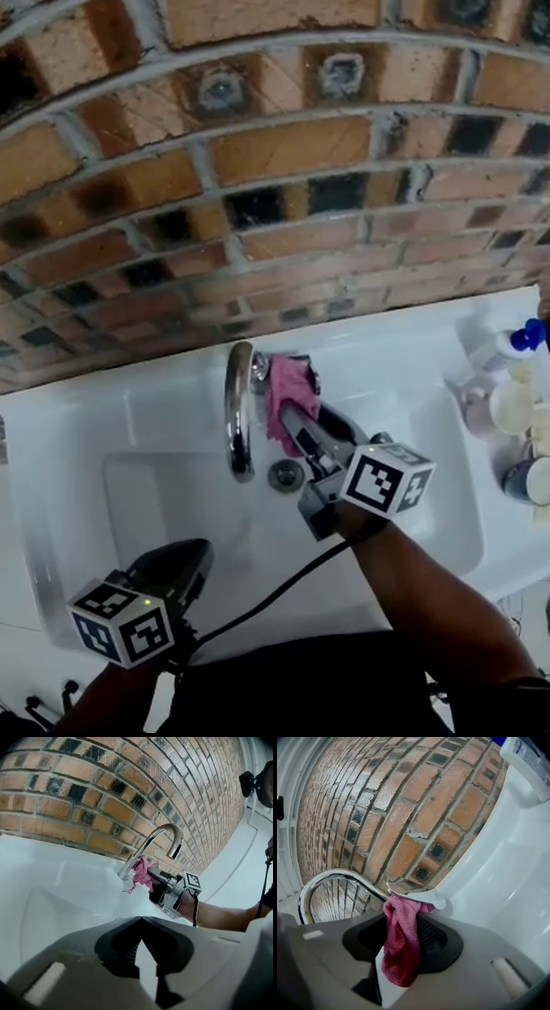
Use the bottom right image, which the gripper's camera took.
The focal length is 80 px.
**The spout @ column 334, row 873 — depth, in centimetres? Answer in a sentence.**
The spout @ column 334, row 873 lies at roughly 11.7cm from the camera.

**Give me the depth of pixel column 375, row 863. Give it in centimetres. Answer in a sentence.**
The z-distance from the camera to pixel column 375, row 863 is 21.3cm.

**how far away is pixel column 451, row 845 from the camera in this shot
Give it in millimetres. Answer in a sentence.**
The distance from the camera to pixel column 451, row 845 is 163mm.

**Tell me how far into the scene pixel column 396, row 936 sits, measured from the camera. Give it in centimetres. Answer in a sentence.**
Relative to the camera, pixel column 396, row 936 sits at a depth of 8.0cm.

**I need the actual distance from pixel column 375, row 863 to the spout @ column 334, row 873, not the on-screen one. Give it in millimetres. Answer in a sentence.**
Taking depth into account, pixel column 375, row 863 and the spout @ column 334, row 873 are 112mm apart.

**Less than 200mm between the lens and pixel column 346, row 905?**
no

